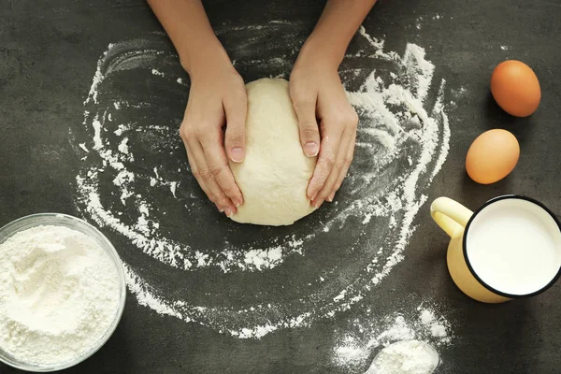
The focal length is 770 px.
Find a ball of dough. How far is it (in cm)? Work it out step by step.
Pixel: (273, 159)
Opposite edges: (269, 79), (275, 224)
Size in pixels = sqrt((275 - 269)^2 + (224 - 79)^2) = 145 px
Physical size ≈ 14.0 cm
Depth = focal length * physical size / size in pixels = 770 * 14.0 / 145 = 74.3 cm
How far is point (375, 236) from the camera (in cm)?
79.6
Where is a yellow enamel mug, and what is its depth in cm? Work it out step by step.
Pixel: (501, 247)
Opposite edges: (432, 217), (560, 265)
Size in pixels = sqrt((560 - 432)^2 + (265 - 217)^2) = 137 px
Physical size ≈ 12.7 cm
Depth = focal length * physical size / size in pixels = 770 * 12.7 / 137 = 71.4 cm
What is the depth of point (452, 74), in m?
0.82
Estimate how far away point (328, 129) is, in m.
0.75
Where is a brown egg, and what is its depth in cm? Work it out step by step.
Pixel: (515, 88)
Opposite edges: (501, 63), (530, 114)
Size in pixels = sqrt((530 - 501)^2 + (114 - 63)^2) = 59 px
Physical size ≈ 6.0 cm
Depth = focal length * physical size / size in pixels = 770 * 6.0 / 59 = 78.3 cm
